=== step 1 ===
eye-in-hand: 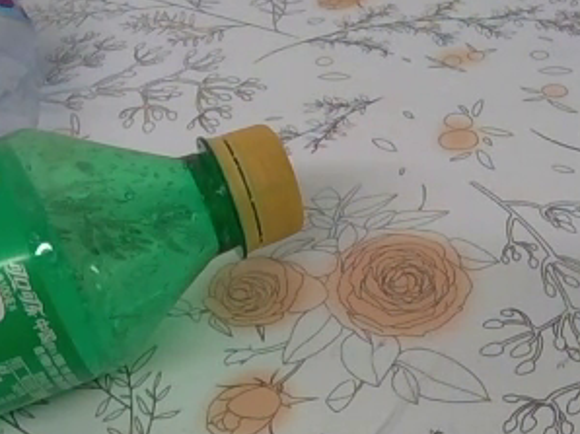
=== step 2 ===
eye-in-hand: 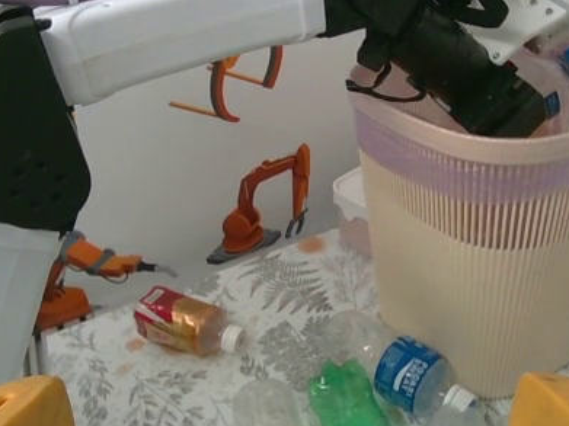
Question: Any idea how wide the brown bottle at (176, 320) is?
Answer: From the image, the width of the brown bottle at (176, 320) is estimated at 5.9 centimetres.

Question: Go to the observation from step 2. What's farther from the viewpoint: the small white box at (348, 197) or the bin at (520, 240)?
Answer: Between the bin at (520, 240) and the small white box at (348, 197), the one that lies farther from the camera is the small white box.

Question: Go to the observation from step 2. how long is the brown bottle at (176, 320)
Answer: In real life, the brown bottle at (176, 320) is about 13.2 centimetres long.

